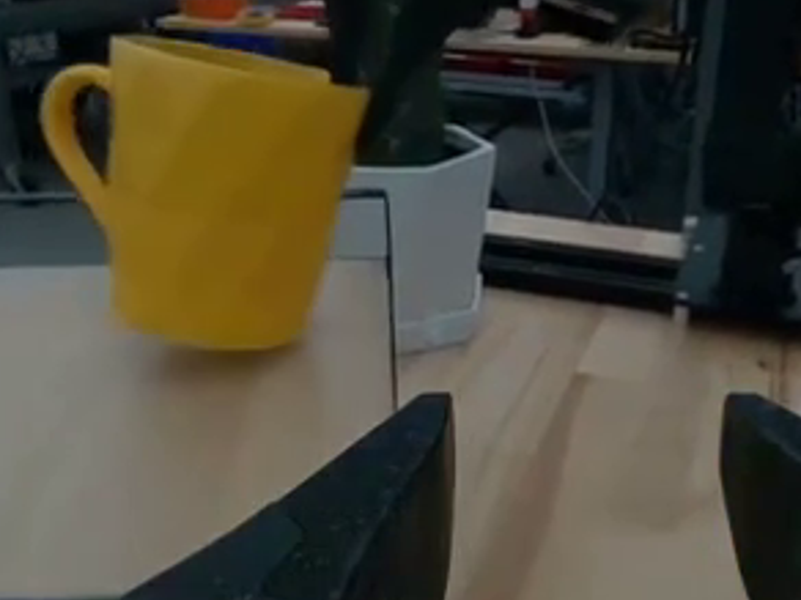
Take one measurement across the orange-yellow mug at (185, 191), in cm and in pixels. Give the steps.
Physical span ~ 10.3 cm
Endpoints: (59, 163), (334, 225)
Apparent span = sqrt((334 - 59)**2 + (225 - 163)**2) = 282 px
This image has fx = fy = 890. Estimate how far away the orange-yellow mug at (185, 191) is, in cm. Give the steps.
Distance = focal length * physical span / apparent span = 890 * 10.3 / 282 = 32.5 cm
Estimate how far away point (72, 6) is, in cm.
344.8
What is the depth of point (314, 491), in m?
0.079
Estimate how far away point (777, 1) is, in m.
0.585
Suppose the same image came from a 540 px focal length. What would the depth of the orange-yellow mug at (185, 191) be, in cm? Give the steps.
Distance = focal length * physical span / apparent span = 540 * 10.3 / 282 = 19.7 cm
